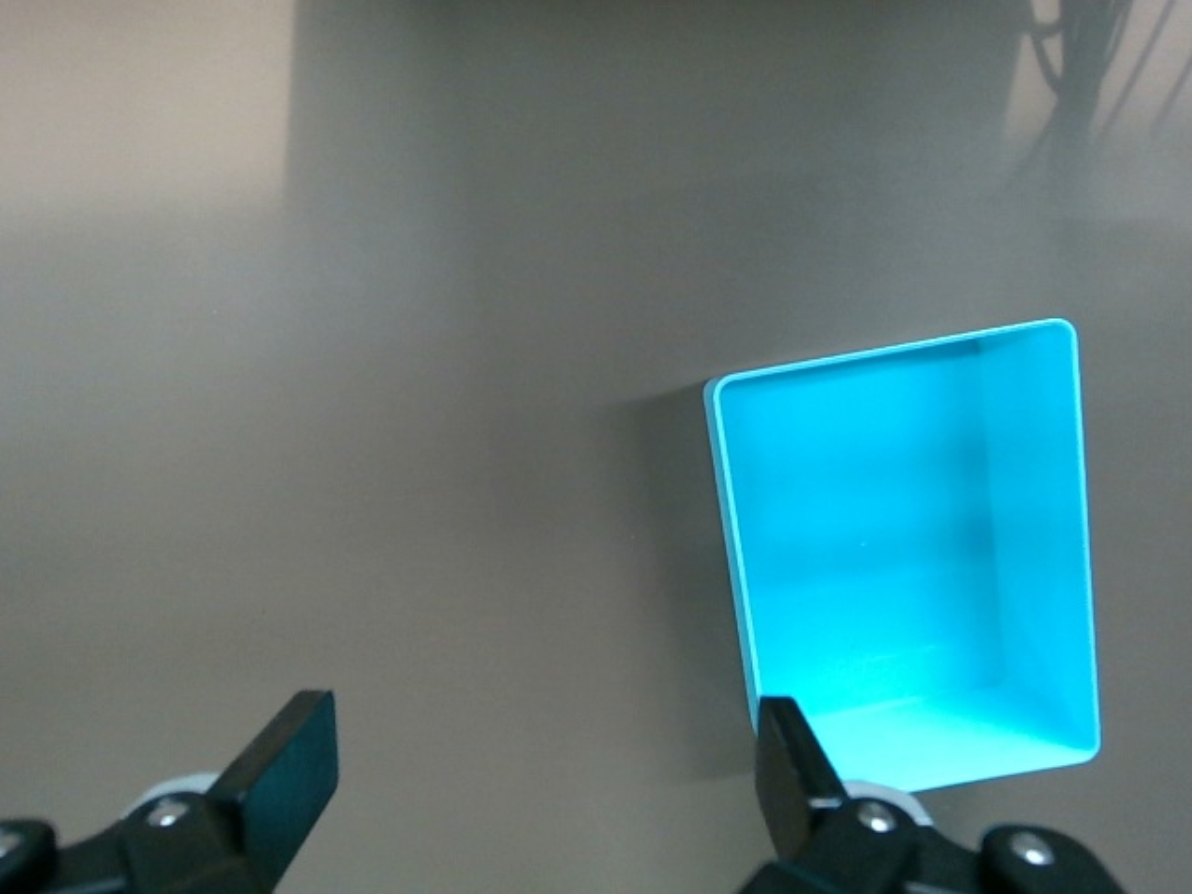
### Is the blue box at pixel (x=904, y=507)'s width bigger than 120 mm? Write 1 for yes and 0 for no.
1

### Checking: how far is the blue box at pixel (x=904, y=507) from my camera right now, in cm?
56.1 cm

